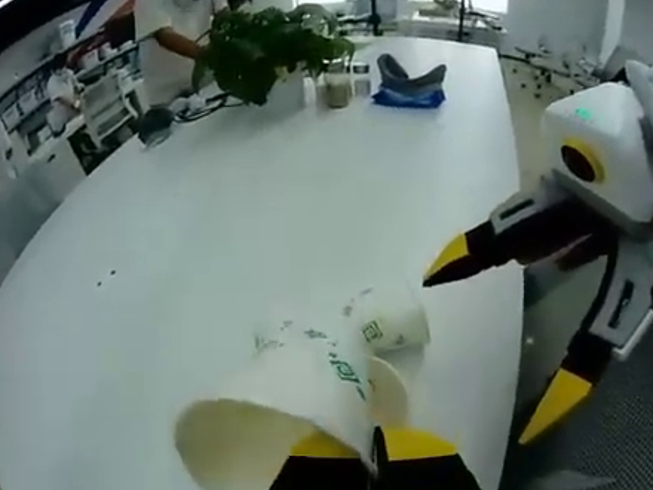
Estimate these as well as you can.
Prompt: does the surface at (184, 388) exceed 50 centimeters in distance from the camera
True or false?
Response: False

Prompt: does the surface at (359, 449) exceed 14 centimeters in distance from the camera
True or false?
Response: False

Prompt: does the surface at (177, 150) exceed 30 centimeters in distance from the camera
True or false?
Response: True

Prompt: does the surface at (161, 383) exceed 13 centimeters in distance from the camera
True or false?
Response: True

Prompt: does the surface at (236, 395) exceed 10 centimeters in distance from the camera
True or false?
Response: False

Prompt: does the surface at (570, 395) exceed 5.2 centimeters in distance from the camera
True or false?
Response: True

